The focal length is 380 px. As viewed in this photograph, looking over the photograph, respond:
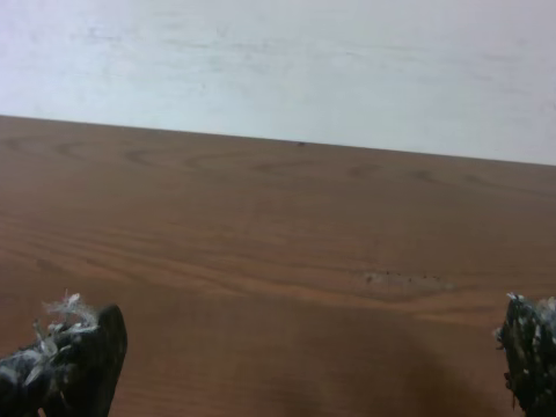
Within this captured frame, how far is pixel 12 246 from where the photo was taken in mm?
387

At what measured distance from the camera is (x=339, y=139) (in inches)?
23.33

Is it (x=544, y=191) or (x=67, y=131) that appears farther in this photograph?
(x=67, y=131)

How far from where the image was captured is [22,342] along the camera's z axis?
29.2 cm

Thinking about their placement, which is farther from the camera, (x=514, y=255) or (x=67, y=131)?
(x=67, y=131)

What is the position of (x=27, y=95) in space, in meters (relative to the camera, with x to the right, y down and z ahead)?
(-0.423, -0.192, 0.664)

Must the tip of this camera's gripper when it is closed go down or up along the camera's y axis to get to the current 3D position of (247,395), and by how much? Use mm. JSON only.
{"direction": "down", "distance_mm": 91}

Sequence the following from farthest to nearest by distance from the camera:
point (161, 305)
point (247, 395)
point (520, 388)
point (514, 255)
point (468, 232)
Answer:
1. point (468, 232)
2. point (514, 255)
3. point (161, 305)
4. point (247, 395)
5. point (520, 388)

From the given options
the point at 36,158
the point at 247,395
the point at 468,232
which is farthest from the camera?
the point at 36,158

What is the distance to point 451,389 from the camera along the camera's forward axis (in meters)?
0.252

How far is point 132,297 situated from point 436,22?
19.47 inches

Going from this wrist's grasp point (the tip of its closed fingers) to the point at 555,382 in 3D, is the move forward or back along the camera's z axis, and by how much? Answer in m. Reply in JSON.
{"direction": "back", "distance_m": 0.019}

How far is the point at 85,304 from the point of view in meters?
0.323

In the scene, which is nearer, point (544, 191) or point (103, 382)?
point (103, 382)

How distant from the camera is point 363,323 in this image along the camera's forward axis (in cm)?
30.2

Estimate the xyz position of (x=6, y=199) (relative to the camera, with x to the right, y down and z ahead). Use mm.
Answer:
(-316, -10, 460)

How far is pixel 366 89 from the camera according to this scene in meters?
0.547

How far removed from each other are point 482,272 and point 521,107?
1.029 feet

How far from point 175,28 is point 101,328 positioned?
565 millimetres

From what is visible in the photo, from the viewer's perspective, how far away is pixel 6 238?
0.398 m

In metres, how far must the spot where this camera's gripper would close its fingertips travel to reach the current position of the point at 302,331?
0.212

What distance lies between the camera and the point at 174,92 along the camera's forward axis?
608 mm

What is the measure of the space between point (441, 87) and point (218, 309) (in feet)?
1.443

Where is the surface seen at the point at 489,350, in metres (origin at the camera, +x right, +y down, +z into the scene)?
(0.163, 0.110, 0.277)

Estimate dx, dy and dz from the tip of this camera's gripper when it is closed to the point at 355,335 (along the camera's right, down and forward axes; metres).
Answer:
(0.054, 0.065, 0.198)

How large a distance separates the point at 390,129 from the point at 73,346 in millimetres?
558

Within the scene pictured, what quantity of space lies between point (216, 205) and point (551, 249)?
37.6 centimetres
